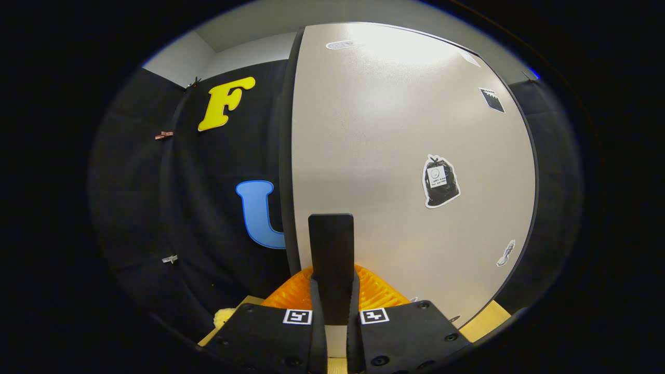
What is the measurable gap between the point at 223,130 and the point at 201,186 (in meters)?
0.289

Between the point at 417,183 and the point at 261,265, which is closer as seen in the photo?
the point at 417,183

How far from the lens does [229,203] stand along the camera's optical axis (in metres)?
0.567

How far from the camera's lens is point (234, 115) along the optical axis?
57.1cm

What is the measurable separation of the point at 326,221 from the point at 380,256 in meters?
0.084

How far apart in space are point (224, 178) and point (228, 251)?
339 mm

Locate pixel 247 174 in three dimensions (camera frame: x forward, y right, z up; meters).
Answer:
(0.581, -0.334, 0.082)

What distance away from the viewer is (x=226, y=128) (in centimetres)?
56.8

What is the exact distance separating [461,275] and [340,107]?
0.942ft

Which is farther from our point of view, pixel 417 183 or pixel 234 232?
pixel 234 232

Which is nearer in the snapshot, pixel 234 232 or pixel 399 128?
pixel 399 128

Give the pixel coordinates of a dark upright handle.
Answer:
[332, 255]

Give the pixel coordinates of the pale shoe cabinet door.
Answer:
(395, 156)

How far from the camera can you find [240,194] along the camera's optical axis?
0.569 m

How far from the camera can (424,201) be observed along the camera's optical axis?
159 mm

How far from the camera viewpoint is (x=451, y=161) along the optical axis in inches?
6.10

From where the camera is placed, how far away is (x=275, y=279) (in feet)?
1.915

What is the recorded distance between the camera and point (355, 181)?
0.536 feet

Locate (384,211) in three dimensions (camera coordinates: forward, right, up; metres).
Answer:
(0.163, 0.048, -0.020)
